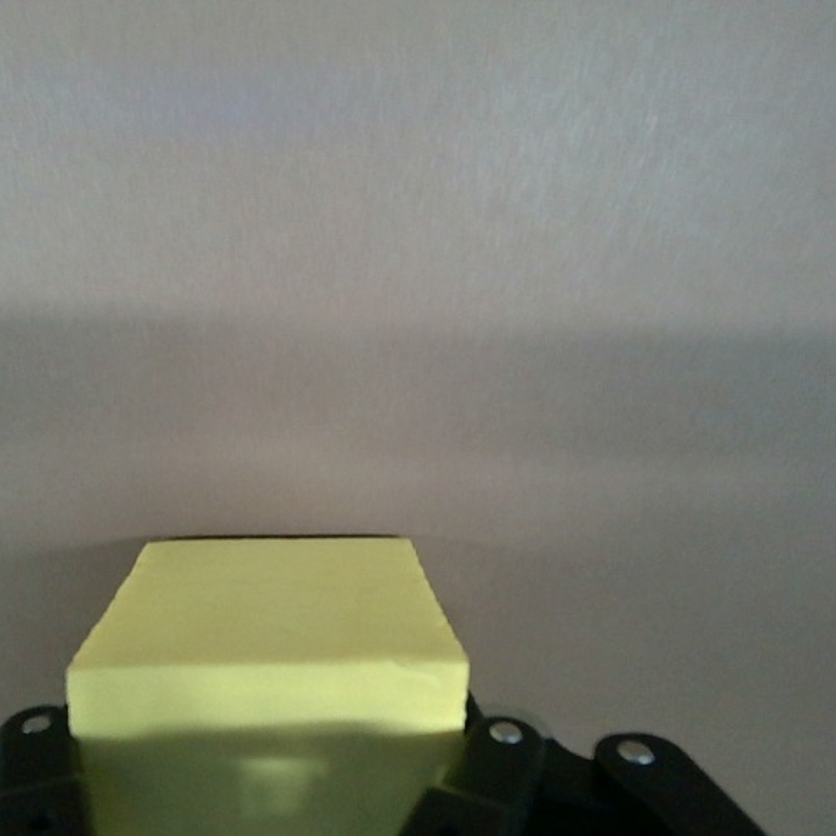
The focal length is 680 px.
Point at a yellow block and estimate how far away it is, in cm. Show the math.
Location: (267, 687)
Endpoints: (68, 687), (467, 687)
Size in the image = 467 - 68 = 399 px
Actual size ~ 6.1 cm
Depth = focal length * actual size / size in the image = 680 * 6.1 / 399 = 10.4 cm
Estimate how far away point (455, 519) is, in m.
0.163
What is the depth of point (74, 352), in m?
0.151
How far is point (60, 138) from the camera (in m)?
0.140
